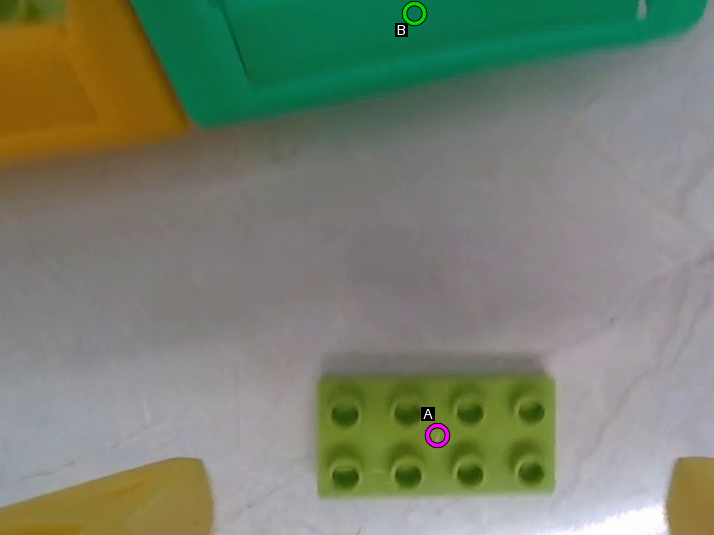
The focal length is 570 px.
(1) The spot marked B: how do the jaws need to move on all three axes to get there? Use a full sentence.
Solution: Your fingertips get to the spot marked B if you move the hand 0.5 centimeters left, 6.9 centimeters up and 6.0 centimeters forward.
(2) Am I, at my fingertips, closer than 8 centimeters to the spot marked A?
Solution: yes
